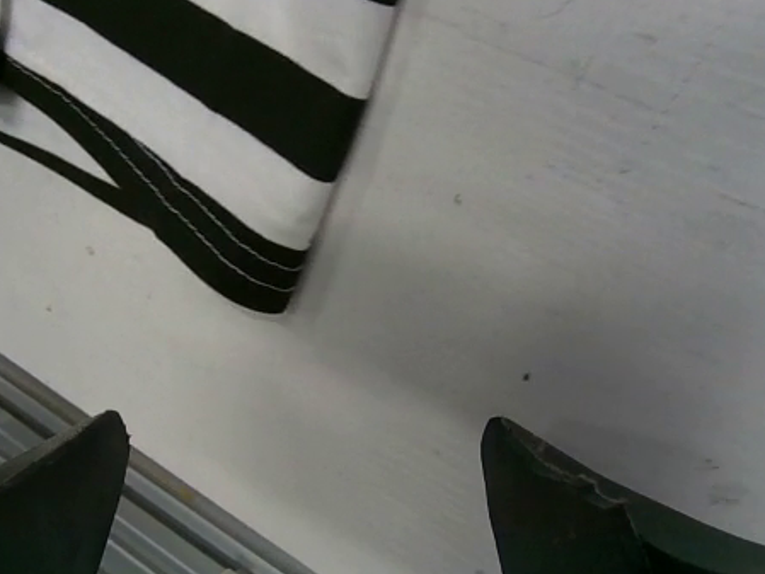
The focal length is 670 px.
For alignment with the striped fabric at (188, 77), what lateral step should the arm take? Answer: Best guess: 3.1 cm left.
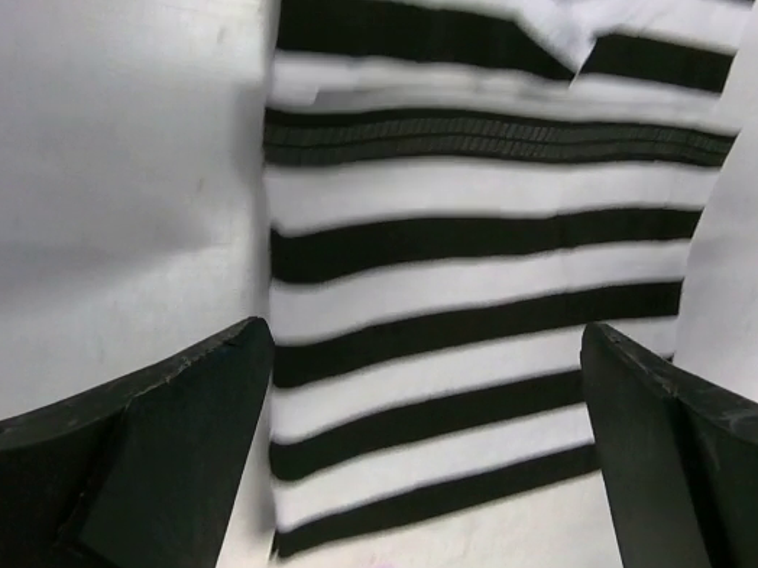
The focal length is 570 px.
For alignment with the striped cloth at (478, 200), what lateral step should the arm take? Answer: Best guess: 1.8 cm right.
